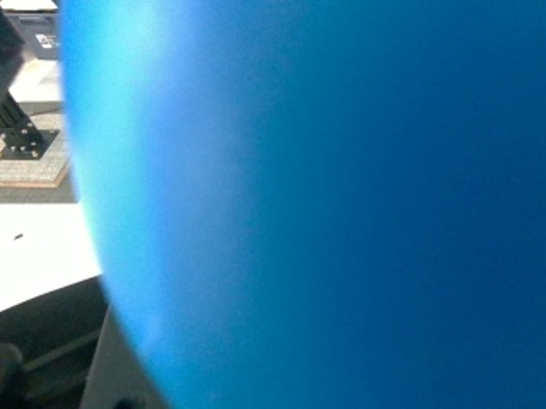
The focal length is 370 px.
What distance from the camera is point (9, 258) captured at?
1.214 m

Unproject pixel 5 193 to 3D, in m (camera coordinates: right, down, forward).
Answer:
(-0.970, -0.041, 1.407)

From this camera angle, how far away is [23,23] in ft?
6.527

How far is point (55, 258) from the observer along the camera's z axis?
1.204 metres

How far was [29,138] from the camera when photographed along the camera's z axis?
1533 millimetres

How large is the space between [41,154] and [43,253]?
51.7 centimetres

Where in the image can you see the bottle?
(362, 205)

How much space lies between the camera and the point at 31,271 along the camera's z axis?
3.864 feet

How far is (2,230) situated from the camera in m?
1.290

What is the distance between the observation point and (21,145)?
60.48 inches

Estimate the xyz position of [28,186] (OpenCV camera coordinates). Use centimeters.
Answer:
(-90.4, -6.7, 142.8)

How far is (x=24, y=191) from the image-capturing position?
4.616 ft
